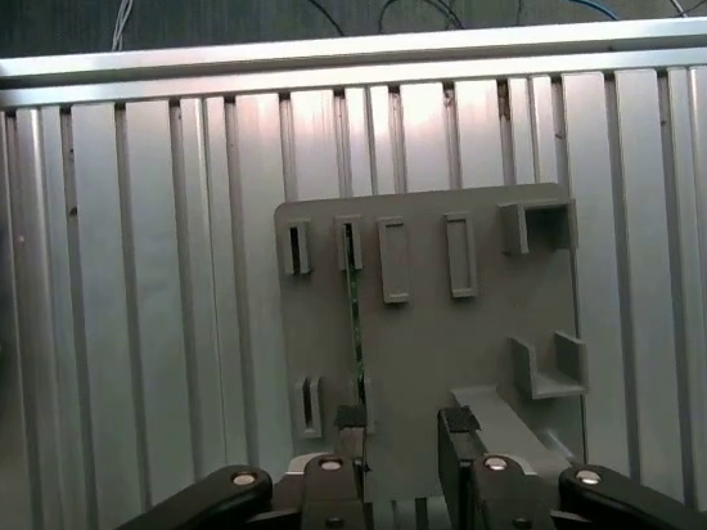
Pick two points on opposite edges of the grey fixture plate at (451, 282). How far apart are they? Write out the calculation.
Physical span ≈ 20.7 cm
Edges: (287, 356), (575, 333)
Apparent span = √((575 - 287)² + (356 - 333)²) = 289 px
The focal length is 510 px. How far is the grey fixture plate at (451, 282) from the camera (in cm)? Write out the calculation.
Distance = focal length × physical span / apparent span = 510 × 20.7 / 289 = 36.5 cm
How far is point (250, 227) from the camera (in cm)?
36.9
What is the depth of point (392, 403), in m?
0.362
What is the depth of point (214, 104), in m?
0.369
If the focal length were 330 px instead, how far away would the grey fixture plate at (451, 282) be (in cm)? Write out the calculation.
Distance = focal length × physical span / apparent span = 330 × 20.7 / 289 = 23.6 cm
